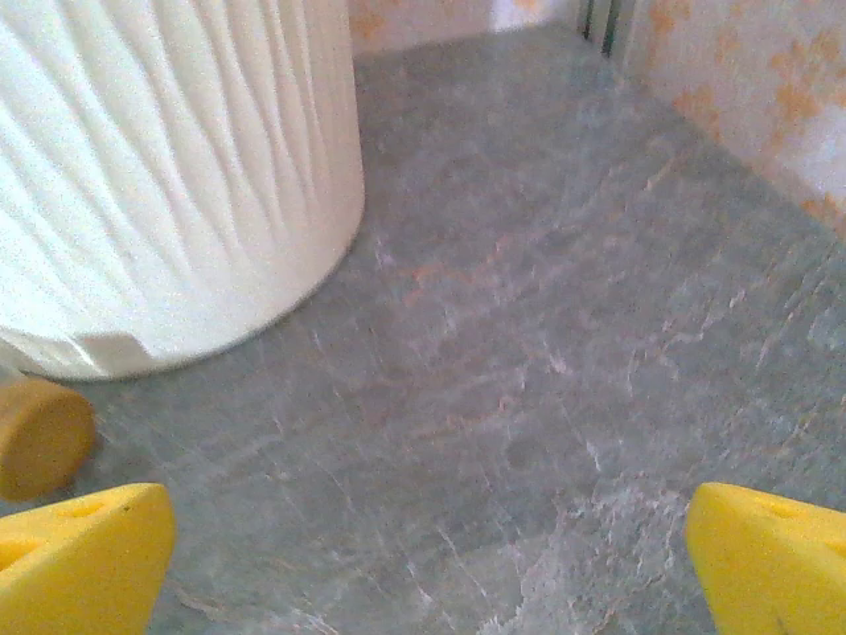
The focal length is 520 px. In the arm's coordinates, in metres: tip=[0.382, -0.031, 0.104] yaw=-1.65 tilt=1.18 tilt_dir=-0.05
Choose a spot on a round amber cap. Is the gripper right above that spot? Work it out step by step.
Round amber cap: at (40, 437)
Where the gripper would land: (451, 617)
Offset right in the picture ≈ -0.135 m
Offset up in the picture ≈ 0.047 m
Picture right, in the arm's axes = (cos(yaw), sin(yaw)) = (cos(-1.65), sin(-1.65)) = (-0.079, -0.997)
Picture up, in the arm's axes = (-sin(yaw), cos(yaw)) = (0.997, -0.079)
Move = offset right × picture right + offset up × picture up = -0.135 × (-0.079, -0.997) + 0.047 × (0.997, -0.079) = (0.058, 0.131) m
New position = tip + move = (0.382, -0.031) + (0.058, 0.131) = (0.440, 0.100) m
Length of the move = √(0.058² + 0.131²) = 0.143 m
Lined up (within 0.02 m)? 0.143 ≥ 0.02, so no
